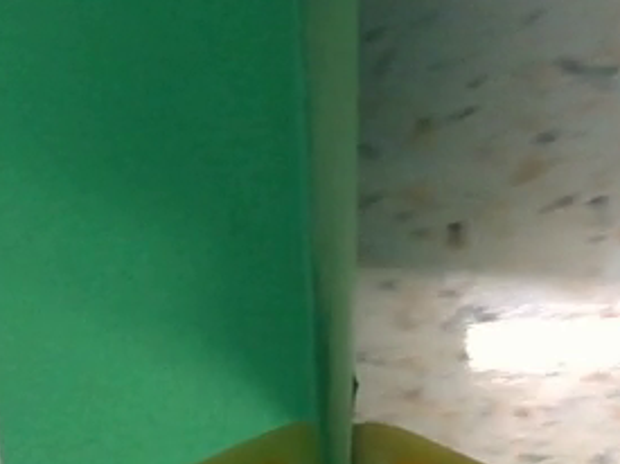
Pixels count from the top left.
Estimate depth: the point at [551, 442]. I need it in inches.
Roughly 4.8 inches.
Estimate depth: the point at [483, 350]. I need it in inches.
Roughly 4.6 inches.
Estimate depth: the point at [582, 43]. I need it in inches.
Roughly 3.8 inches.
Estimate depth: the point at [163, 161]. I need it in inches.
Roughly 4.5 inches.
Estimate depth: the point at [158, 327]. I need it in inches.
Roughly 5.0 inches.
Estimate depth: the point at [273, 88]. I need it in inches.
Roughly 4.2 inches.
